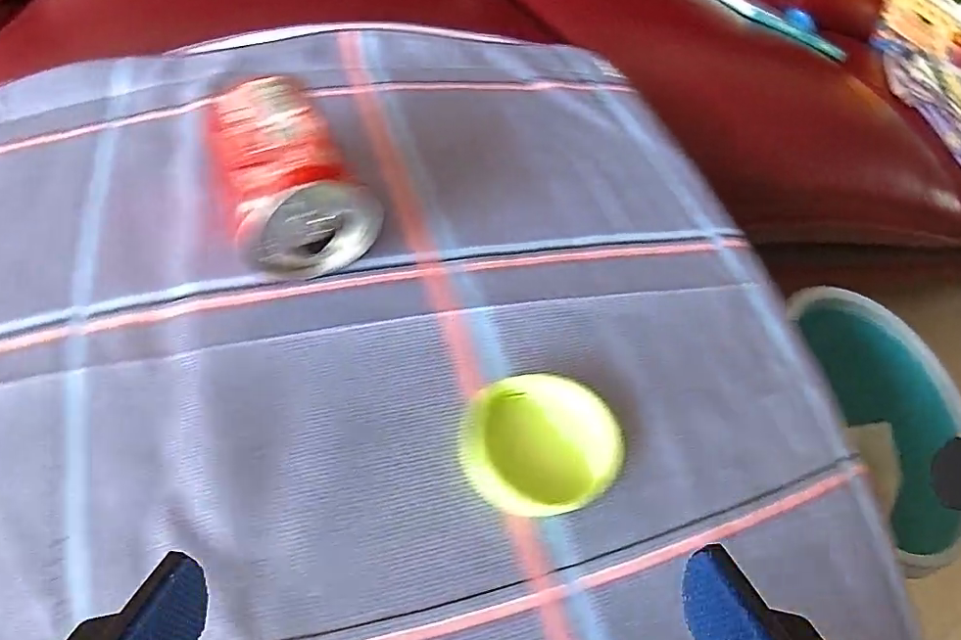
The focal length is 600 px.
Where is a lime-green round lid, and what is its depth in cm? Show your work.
Pixel: (543, 445)
Edge pixels: (518, 375), (563, 513)
Size in the image = sqrt((563 - 518)^2 + (513 - 375)^2) = 145 px
Actual size ≈ 5.8 cm
Distance = focal length * actual size / size in the image = 600 * 5.8 / 145 = 24.0 cm
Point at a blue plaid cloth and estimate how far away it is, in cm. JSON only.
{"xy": [257, 494], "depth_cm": 20.5}
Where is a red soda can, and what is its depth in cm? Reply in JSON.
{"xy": [288, 181], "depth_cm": 22.1}
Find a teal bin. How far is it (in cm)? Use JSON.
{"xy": [886, 387], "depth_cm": 43.4}
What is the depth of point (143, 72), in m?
0.33
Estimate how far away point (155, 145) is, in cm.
29.6
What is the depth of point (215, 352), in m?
0.23
